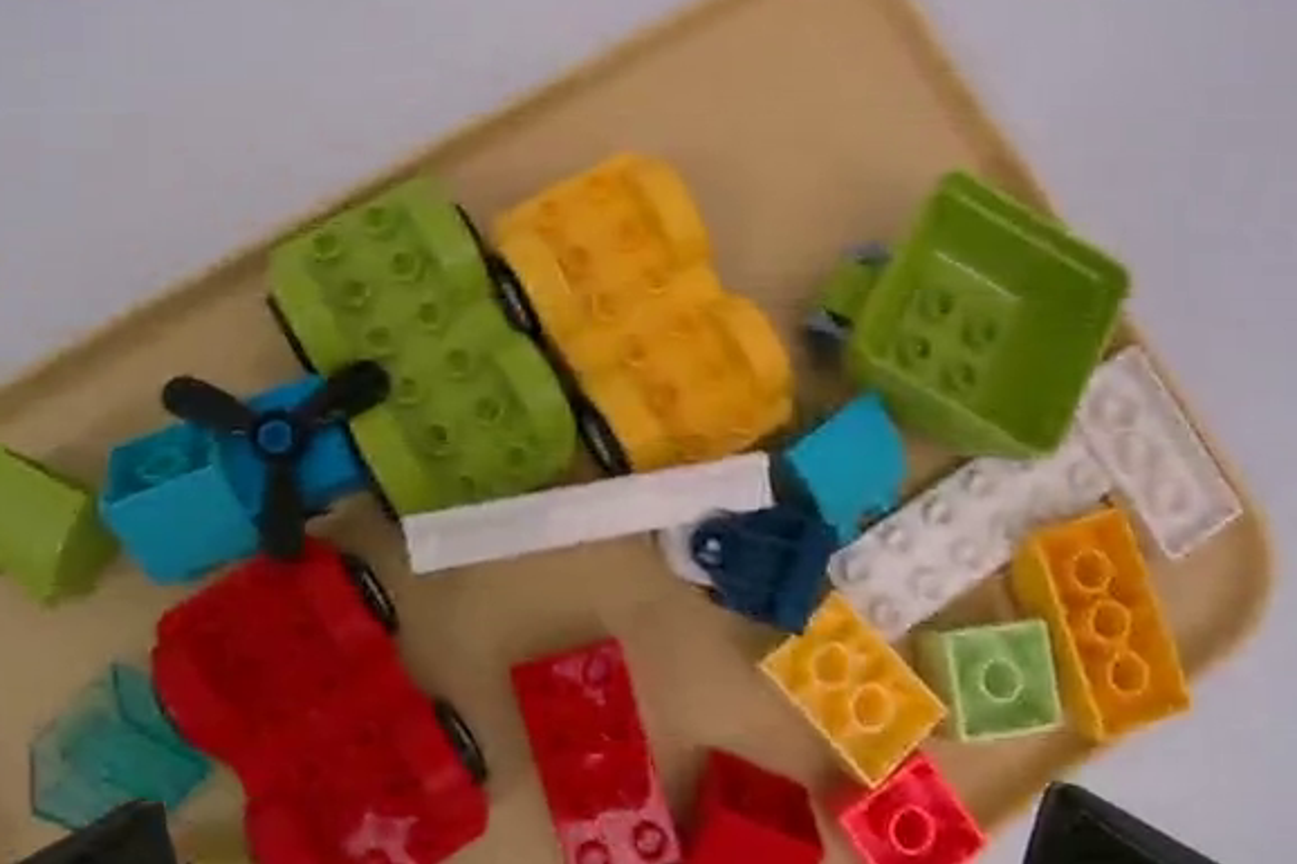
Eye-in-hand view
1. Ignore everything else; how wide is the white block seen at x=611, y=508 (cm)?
1.5 centimeters
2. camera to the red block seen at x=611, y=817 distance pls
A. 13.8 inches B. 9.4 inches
B. 9.4 inches
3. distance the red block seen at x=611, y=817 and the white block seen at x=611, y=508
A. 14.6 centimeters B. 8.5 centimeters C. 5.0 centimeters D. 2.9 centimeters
B. 8.5 centimeters
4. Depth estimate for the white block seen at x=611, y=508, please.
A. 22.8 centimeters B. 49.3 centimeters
A. 22.8 centimeters
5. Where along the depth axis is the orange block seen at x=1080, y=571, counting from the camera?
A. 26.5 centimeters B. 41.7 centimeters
A. 26.5 centimeters
